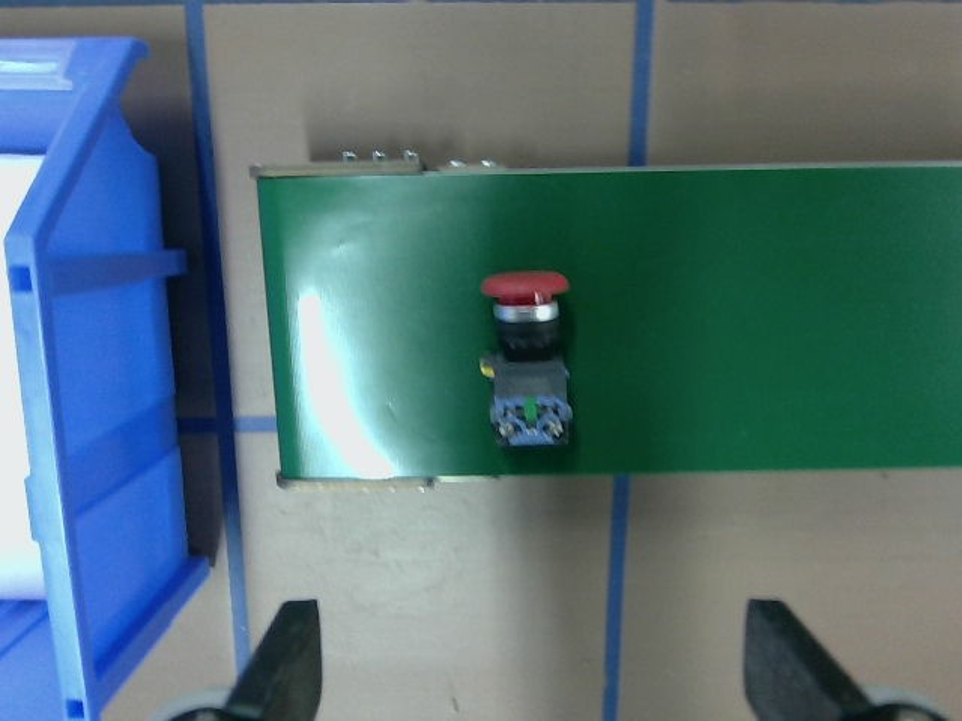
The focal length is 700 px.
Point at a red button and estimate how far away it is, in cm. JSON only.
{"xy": [532, 286], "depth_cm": 32.3}
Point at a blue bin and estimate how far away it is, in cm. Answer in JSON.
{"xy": [87, 262], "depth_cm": 29.9}
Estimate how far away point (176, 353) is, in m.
0.412
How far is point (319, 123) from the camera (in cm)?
38.4
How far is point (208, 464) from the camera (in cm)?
42.7
